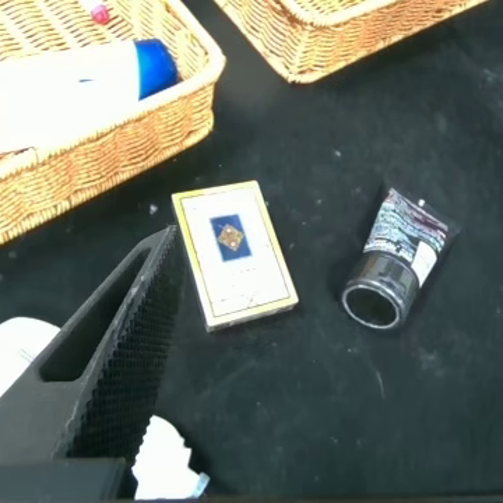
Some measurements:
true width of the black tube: 47 mm
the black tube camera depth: 332 mm
